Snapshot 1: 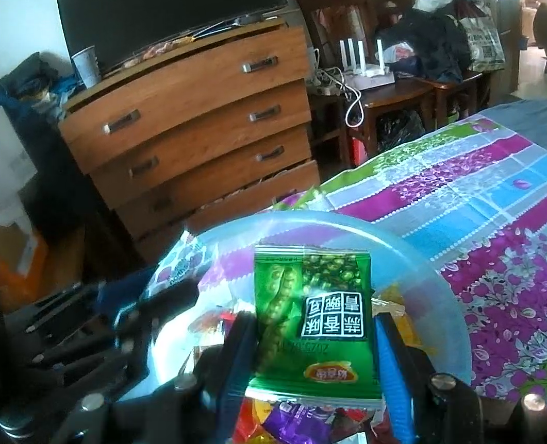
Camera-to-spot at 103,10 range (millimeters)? Depth: 880 mm.
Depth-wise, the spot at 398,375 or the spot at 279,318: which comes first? the spot at 398,375
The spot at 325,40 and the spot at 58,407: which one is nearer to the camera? That's the spot at 58,407.
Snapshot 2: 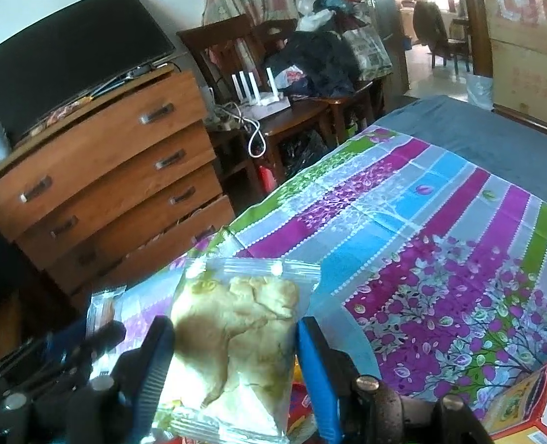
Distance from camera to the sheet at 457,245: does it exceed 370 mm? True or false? true
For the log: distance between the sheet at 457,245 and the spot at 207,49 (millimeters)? Straight line: 1405 mm.
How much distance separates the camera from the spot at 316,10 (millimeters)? I'd say 1522 mm.
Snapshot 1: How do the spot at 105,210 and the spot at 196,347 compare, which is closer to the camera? The spot at 196,347 is closer.
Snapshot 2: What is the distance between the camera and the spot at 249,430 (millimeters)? About 94 mm.
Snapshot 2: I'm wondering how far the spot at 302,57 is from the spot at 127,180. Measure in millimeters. Somewhere around 1138 mm.
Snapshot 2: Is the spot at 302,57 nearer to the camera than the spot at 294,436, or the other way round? I'd say the spot at 294,436.
